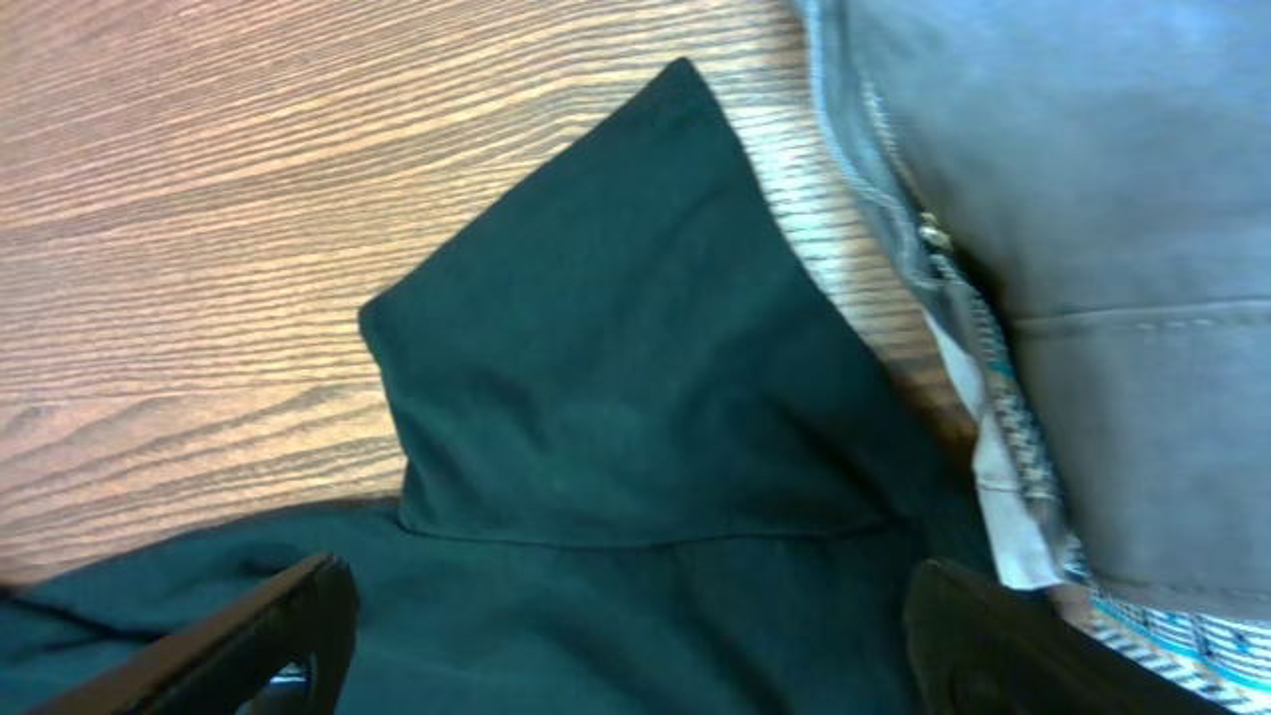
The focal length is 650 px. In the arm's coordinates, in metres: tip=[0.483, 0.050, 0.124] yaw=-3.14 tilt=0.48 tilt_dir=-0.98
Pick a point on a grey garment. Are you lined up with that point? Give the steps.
Grey garment: at (1057, 120)
Where the gripper would land: (735, 445)
Offset right in the image ≈ 0.058 m
Offset up in the image ≈ 0.069 m
Image right, in the arm's axes = (cos(yaw), sin(yaw)) = (cos(-3.14), sin(-3.14)) = (-1.000, -0.002)
Image up, in the arm's axes = (-sin(yaw), cos(yaw)) = (0.002, -1.000)
Move = offset right · image right + offset up · image up = 0.058 · (-1.000, -0.002) + 0.069 · (0.002, -1.000) = (-0.058, -0.069) m
New position = tip + move = (0.483, 0.050) + (-0.058, -0.069) = (0.425, -0.019) m
Length of the move = √((-0.058)² + (-0.069)²) = 0.090 m
Lined up (within 0.02 m)? 0.090 ≥ 0.02, so no
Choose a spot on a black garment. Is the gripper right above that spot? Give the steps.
Black garment: at (678, 507)
Where the gripper would land: (735, 445)
Offset right in the image ≈ -0.019 m
Offset up in the image ≈ -0.023 m
Image right, in the arm's axes = (cos(yaw), sin(yaw)) = (cos(-3.14), sin(-3.14)) = (-1.000, -0.002)
Image up, in the arm's axes = (-sin(yaw), cos(yaw)) = (0.002, -1.000)
Move = offset right · image right + offset up · image up = -0.019 · (-1.000, -0.002) + (-0.023) · (0.002, -1.000) = (0.019, 0.023) m
New position = tip + move = (0.483, 0.050) + (0.019, 0.023) = (0.502, 0.073) m
Length of the move = √(0.019² + 0.023²) = 0.030 m
Lined up (within 0.02 m)? 0.030 ≥ 0.02, so no
